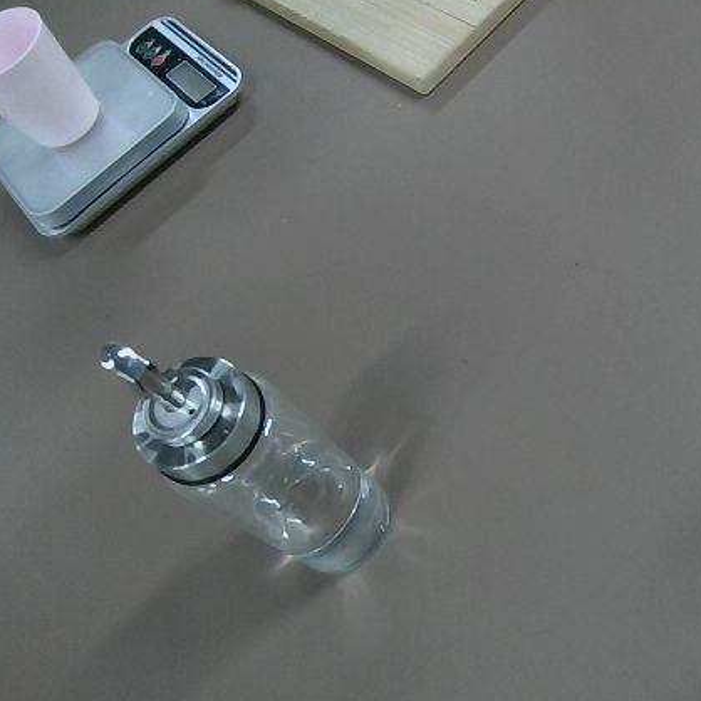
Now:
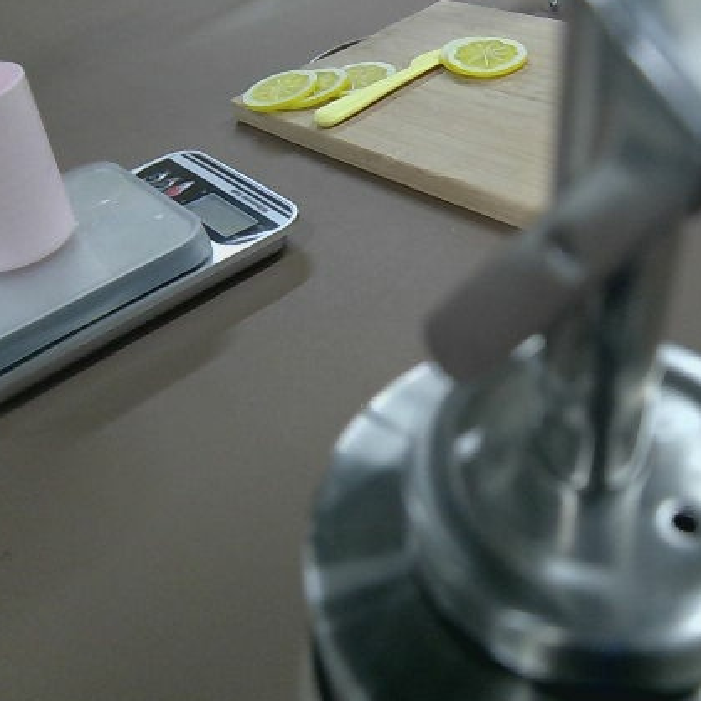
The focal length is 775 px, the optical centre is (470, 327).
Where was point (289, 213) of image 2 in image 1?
[235, 78]
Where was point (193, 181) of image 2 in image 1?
[171, 50]
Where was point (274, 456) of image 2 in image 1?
[239, 254]
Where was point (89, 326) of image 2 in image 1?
[124, 176]
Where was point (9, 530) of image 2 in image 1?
[108, 302]
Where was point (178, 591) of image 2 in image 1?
[197, 329]
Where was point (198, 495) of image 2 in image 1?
[202, 278]
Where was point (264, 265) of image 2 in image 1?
[227, 115]
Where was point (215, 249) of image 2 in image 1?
[191, 112]
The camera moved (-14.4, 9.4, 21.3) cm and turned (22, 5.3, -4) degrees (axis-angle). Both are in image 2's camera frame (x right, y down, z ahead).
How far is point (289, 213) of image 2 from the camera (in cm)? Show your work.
Same point in image 1: (235, 78)
Lens distortion: small
Corrected for the turn = (235, 78) rotated by (-22, -5.3, 4) degrees = (175, 363)
Shift in y = 363 - 213 = 150 px
Pixels from centre = 363 - 327 = 36 px
Depth = (focal length × move down - pixels from centre × move ahead) / shift = (775 × 9.4 - 36 × 21.3) / 150 = (7285 - 766.8) / 150 = 6518.2 / 150 = 43.5 cm
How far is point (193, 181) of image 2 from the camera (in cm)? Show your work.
Same point in image 1: (171, 50)
Lens distortion: small
Corrected for the turn = (171, 50) rotated by (-22, -5.3, 4) degrees = (117, 332)
Shift in y = 332 - 181 = 151 px
Pixels from centre = 332 - 327 = 5 px
Depth = (focal length × move down - pixels from centre × move ahead) / shift = (775 × 9.4 - 5 × 21.3) / 151 = (7285 - 106.5) / 151 = 7178.5 / 151 = 47.5 cm
